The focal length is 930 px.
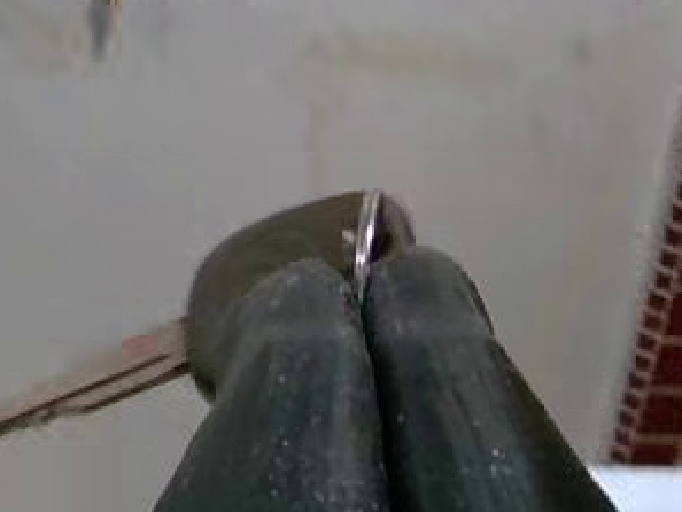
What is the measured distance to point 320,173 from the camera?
0.76 meters

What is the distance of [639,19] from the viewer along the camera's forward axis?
72.4cm

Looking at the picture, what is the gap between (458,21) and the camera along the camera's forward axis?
71.9cm

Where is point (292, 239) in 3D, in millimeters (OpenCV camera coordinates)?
(-6, -2, 110)

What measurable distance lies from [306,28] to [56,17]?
0.19 metres

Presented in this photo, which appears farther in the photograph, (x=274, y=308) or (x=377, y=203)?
(x=377, y=203)

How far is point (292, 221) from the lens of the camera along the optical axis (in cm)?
11.6

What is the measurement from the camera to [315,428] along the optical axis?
0.211 ft

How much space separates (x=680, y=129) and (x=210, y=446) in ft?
2.45

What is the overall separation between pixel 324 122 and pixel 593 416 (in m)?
0.37

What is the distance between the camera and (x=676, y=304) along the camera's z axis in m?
0.79

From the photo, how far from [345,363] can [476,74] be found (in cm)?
68.9

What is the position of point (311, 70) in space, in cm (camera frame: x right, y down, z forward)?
(-2.5, -14.6, 72.4)

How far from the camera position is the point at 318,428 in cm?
6.4

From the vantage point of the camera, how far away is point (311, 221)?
11.5 cm
